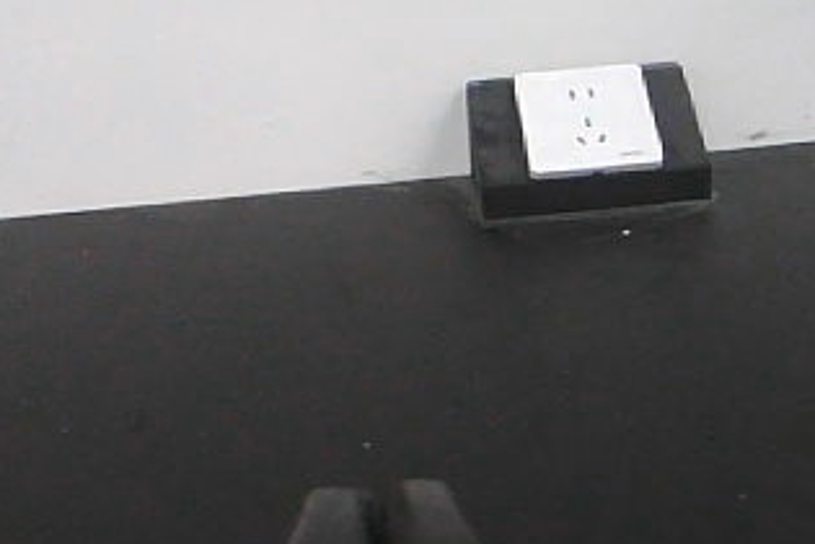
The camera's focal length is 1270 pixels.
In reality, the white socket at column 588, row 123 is 8.5 cm wide.
